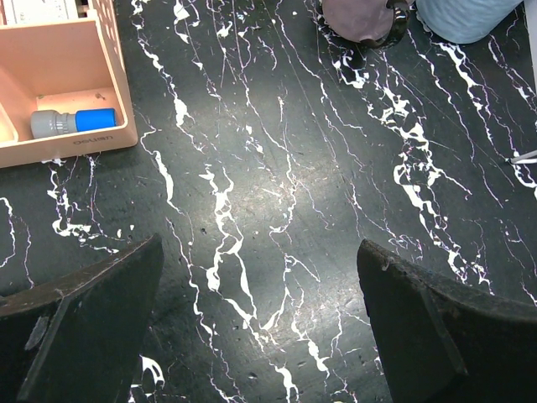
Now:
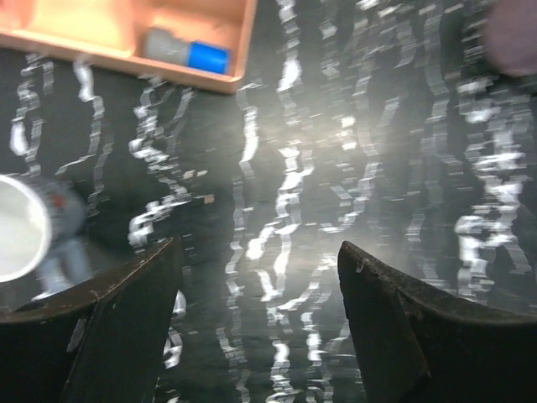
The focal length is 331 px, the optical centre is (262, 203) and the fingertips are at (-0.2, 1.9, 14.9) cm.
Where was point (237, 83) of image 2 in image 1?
[130, 130]
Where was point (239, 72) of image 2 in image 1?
[126, 116]
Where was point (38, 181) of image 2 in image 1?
out of view
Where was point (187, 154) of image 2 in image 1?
[110, 216]
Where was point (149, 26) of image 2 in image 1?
[31, 113]
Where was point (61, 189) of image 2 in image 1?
out of view
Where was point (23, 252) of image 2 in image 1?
out of view
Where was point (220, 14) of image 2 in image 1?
[97, 85]
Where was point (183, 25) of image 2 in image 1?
[65, 105]
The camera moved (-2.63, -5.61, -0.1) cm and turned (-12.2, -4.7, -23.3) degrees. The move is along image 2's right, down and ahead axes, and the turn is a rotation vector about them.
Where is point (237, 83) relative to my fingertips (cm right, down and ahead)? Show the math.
Same point in image 1: (130, 130)
Lens distortion: small
Without the rotation = (130, 130) rotated by (12.2, 4.7, 23.3) degrees = (206, 11)
Disparity in y = 11 - 83 = -72 px
Pixels from centre = 11 - 203 = -192 px
Depth = (focal length * move down - pixels from centre * move ahead) / disparity = (331 * (-5.61) - (-192) * (-0.1)) / (-72) = (-1856.91 - 19.2) / (-72) = -1876.11 / (-72) = 26.1 cm
Right of the camera = (x - centre x) * depth / focal length = (237 - 262) * 26.1 / 331 = -2.0 cm
Down from the camera = (y - centre y) * depth / focal length = (83 - 203) * 26.1 / 331 = -9.5 cm
Offset = (right, down, depth) - fingertips = (-2.0, -9.5, 26.1) - (-0.2, 1.9, 14.9) = (-1.8, -11.4, 11.2) cm
Between the fingers? no
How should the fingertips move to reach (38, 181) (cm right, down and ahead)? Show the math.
Same point in image 1: out of view, so can't triangulate
Estimated depth: about 23.9 cm
Right of the camera: about -16.5 cm
Down from the camera: about -1.7 cm
Offset = (right, down, depth) - fingertips = (-16.5, -1.7, 23.9) - (-0.2, 1.9, 14.9) = (-16.3, -3.6, 9.0) cm
Between the fingers? no
